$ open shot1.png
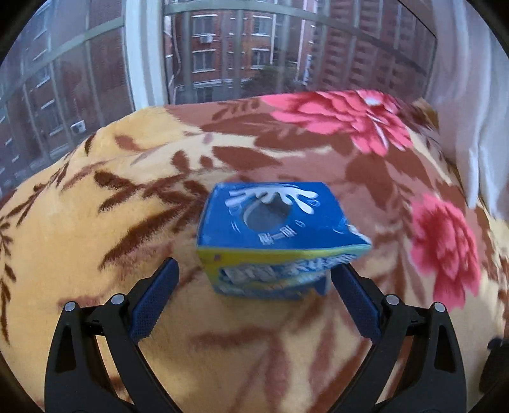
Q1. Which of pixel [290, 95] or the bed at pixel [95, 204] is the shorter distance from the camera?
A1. The bed at pixel [95, 204]

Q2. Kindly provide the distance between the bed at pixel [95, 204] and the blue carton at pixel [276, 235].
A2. Approx. 18.5 cm

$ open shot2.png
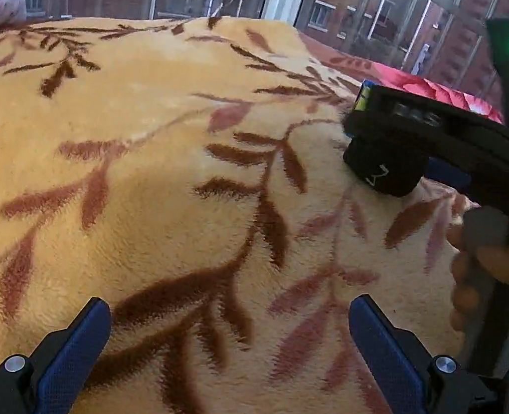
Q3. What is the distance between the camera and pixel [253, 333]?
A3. Approx. 12.6 cm

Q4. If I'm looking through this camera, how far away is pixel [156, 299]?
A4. Approx. 12.4 cm

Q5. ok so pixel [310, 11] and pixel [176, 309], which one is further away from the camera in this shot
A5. Pixel [310, 11]

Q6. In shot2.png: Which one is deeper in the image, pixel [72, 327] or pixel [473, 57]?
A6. Pixel [473, 57]

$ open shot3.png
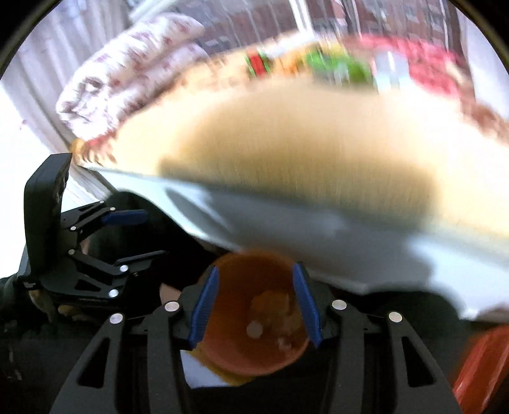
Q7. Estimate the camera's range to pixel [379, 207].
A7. Approx. 14.2 cm

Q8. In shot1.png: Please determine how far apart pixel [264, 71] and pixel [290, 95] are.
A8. Approx. 12.4 cm

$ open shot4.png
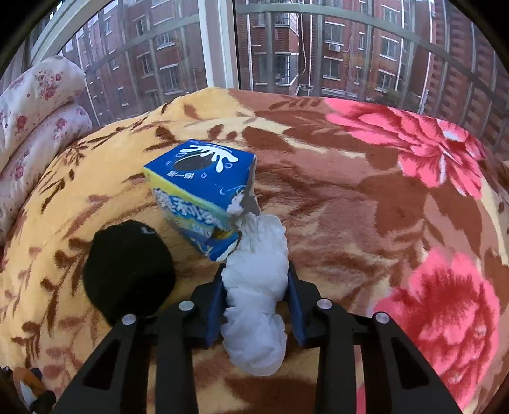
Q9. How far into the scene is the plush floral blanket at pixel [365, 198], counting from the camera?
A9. Approx. 16.1 cm

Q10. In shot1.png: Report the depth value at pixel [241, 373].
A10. Approx. 8.3 cm

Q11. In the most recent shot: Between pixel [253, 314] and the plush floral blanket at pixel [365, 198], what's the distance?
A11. Approx. 14.3 cm

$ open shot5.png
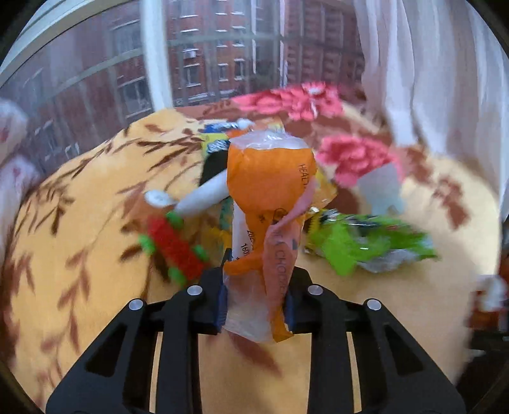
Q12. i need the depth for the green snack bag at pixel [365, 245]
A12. Approx. 14.1 cm

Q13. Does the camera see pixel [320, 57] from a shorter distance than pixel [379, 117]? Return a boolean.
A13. False

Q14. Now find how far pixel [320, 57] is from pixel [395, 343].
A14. Approx. 88.1 cm

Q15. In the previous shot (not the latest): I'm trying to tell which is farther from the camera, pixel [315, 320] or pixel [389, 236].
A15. Pixel [389, 236]

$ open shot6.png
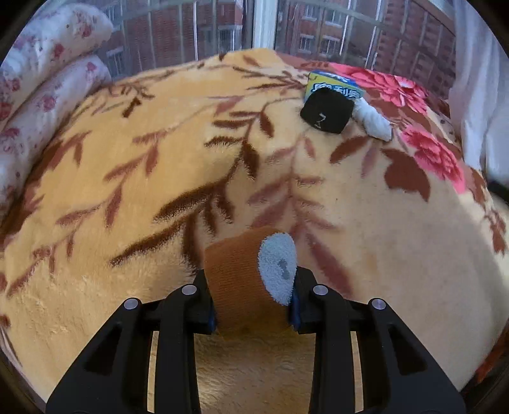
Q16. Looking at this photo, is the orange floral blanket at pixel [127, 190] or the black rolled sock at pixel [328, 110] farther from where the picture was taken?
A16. The black rolled sock

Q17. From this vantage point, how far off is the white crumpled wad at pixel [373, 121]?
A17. Approx. 22.0 cm

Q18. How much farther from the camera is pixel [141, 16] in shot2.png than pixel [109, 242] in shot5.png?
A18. 34.7 cm

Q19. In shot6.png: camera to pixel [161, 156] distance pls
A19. Approx. 17.5 cm

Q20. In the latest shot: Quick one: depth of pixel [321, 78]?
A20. Approx. 22.8 cm

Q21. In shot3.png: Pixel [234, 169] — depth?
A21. Approx. 18.3 cm

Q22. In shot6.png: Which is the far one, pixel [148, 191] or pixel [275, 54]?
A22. Pixel [275, 54]

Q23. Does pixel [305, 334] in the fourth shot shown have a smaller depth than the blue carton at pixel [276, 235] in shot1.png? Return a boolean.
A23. True

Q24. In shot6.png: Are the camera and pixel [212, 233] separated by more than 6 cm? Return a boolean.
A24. True

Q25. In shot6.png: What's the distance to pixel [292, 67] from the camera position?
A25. Approx. 37.9 cm

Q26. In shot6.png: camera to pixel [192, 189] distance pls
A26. Approx. 15.6 cm

